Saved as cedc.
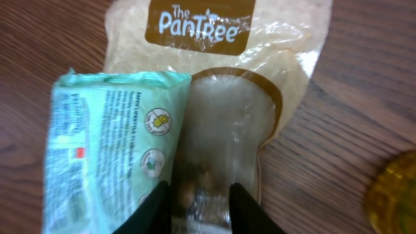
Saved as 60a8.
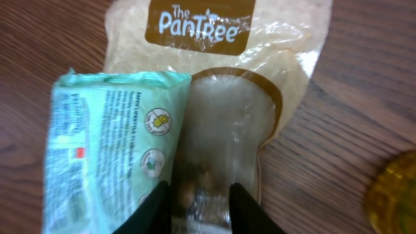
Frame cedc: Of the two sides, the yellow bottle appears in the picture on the right.
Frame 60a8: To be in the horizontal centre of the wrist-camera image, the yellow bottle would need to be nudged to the left.
